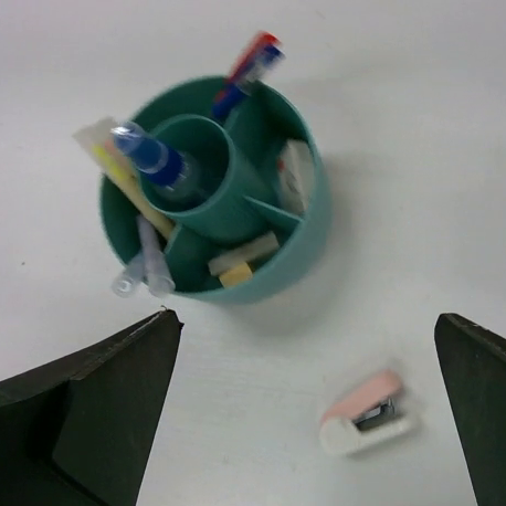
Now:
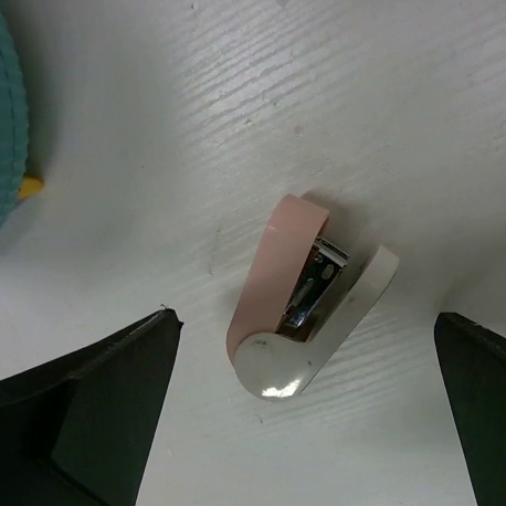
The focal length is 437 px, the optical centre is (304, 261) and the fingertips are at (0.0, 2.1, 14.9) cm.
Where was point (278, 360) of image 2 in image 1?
[347, 435]
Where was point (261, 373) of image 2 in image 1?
[334, 438]
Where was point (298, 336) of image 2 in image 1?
[359, 430]
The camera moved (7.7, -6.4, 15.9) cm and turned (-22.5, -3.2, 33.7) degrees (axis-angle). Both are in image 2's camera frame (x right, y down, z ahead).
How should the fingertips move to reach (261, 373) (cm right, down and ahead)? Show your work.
Match in image 1: (334, 438)
Lens distortion: small
With the camera's turn undone = (334, 438) rotated by (22.5, 3.2, -33.7) degrees = (396, 218)
Shift in y = 218 - 373 = -155 px
Pixels from centre = 218 - 261 = -43 px
Depth = (focal length * move down - pixels from centre * move ahead) / shift = (437 * (-6.4) - (-43) * 15.9) / (-155) = (-2796.8 - (-683.7)) / (-155) = -2113.1 / (-155) = 13.6 cm
Right of the camera = (x - centre x) * depth / focal length = (261 - 304) * 13.6 / 437 = -1.3 cm
Down from the camera = (y - centre y) * depth / focal length = (373 - 261) * 13.6 / 437 = 3.5 cm
From the fingertips = (right, down, depth) - fingertips = (-1.3, 3.5, 13.6) - (0.0, 2.1, 14.9) = (-1.3, 1.4, -1.3) cm
If I closed now, would that point be between the fingertips? yes
